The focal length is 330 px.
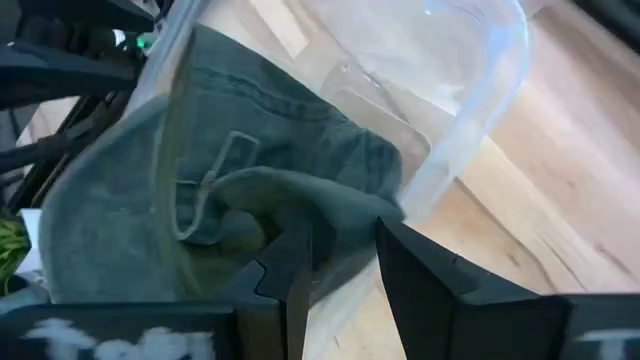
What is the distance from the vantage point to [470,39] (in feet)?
0.828

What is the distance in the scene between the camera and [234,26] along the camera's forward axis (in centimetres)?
37.5

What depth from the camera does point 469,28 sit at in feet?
0.830

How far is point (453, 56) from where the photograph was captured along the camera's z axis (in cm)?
25.8

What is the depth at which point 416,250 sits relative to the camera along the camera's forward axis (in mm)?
78

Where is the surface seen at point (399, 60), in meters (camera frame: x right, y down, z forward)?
(0.070, -0.104, 0.279)

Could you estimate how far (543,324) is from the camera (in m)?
0.040

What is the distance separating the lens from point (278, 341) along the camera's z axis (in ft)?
0.163

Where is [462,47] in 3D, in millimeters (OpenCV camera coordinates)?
(114, -106, 255)

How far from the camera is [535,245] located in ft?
0.743

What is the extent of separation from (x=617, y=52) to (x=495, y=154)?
96 millimetres

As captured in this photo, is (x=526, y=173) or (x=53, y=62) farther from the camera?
(x=526, y=173)

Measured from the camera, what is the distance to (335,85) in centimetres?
30.7

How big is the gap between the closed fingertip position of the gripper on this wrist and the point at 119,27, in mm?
177

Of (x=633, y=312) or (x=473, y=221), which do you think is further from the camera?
(x=473, y=221)

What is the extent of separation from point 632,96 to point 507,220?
0.109m

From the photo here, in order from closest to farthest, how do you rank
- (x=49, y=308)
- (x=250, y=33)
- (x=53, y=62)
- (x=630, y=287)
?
(x=49, y=308) < (x=53, y=62) < (x=630, y=287) < (x=250, y=33)

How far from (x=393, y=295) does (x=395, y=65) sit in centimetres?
23.7

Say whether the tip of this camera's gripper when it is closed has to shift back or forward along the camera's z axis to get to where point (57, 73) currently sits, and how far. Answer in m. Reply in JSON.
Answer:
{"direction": "forward", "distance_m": 0.038}

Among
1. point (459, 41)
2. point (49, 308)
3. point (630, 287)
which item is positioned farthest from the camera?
point (459, 41)

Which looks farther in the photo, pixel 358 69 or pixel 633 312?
pixel 358 69

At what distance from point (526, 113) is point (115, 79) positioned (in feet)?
0.867

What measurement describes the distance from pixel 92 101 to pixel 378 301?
0.474 meters

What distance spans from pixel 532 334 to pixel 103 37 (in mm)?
497

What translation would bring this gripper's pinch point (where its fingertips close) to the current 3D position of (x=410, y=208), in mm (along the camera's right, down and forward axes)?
(65, 4, 157)

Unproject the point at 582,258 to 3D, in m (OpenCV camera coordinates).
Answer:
(0.176, 0.052, 0.214)

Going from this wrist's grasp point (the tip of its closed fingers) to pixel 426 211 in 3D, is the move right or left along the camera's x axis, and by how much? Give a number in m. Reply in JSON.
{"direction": "right", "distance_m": 0.077}
